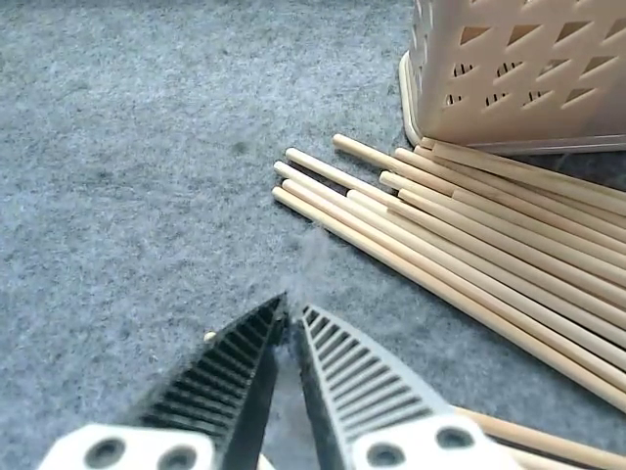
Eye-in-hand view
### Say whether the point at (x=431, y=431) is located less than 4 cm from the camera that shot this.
No.

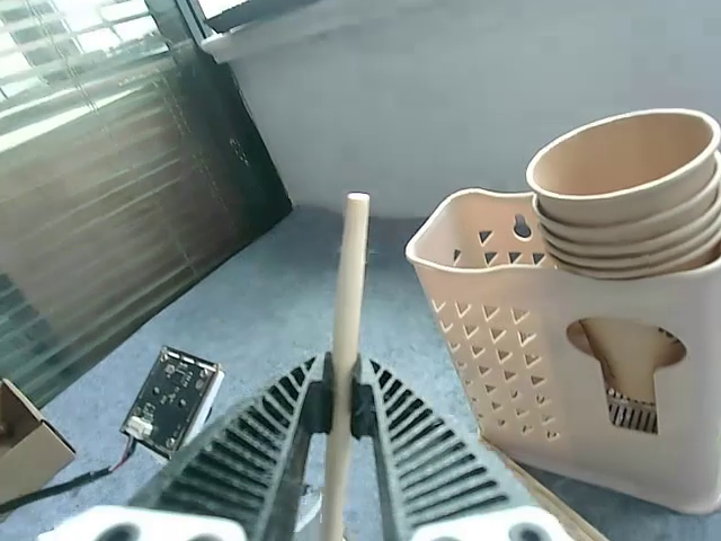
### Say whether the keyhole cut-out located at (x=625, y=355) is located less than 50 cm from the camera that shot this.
Yes.

